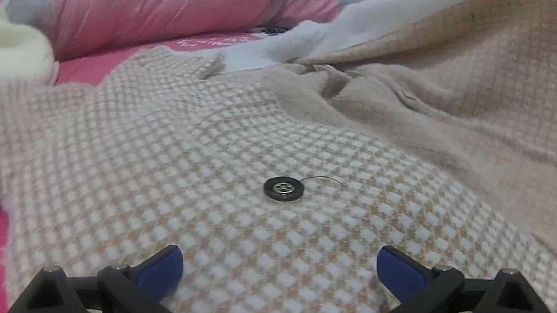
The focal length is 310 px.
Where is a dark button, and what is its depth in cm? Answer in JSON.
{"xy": [282, 189], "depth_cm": 19.6}
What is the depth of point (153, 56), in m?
0.408
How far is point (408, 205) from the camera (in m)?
0.182
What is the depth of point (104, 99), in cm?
27.9
